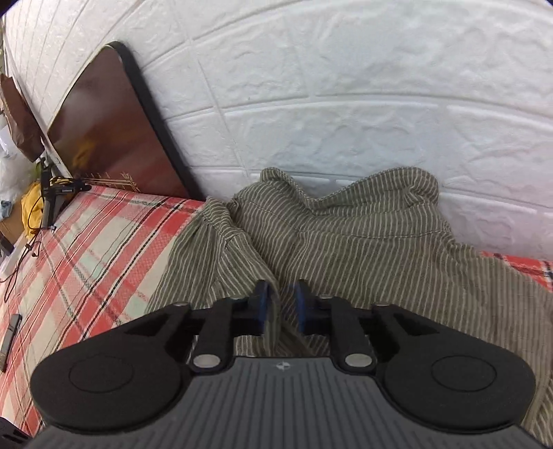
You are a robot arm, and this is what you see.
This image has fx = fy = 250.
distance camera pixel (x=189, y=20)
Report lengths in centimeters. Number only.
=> 16.9
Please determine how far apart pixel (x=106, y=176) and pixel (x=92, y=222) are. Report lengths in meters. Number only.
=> 0.137
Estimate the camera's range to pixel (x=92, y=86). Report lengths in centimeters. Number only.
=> 27.6
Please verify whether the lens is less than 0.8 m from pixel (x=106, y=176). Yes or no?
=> yes
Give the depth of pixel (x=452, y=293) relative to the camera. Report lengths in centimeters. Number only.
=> 12.8
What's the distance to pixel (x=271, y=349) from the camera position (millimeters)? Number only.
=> 130
